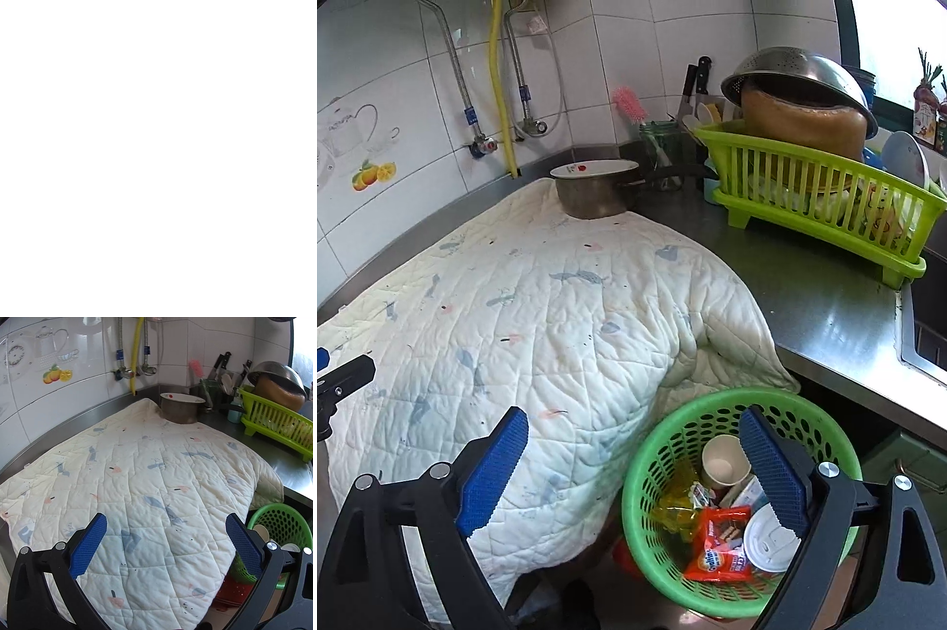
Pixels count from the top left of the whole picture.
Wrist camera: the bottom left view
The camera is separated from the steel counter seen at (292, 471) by 36 cm.
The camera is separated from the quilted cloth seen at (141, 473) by 37 cm.
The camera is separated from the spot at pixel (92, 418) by 45 cm.
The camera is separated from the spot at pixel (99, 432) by 49 cm.
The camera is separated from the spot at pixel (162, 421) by 58 cm.
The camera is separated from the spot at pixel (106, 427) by 50 cm.
